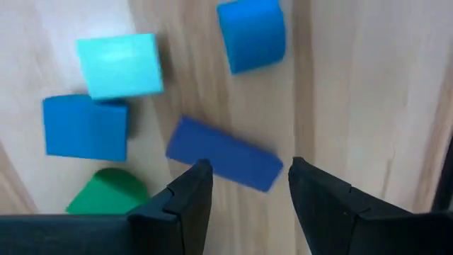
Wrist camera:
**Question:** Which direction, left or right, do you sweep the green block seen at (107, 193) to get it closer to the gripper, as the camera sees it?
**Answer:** Right.

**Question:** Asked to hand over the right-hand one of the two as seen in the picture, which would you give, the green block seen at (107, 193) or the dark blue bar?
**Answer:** The dark blue bar.

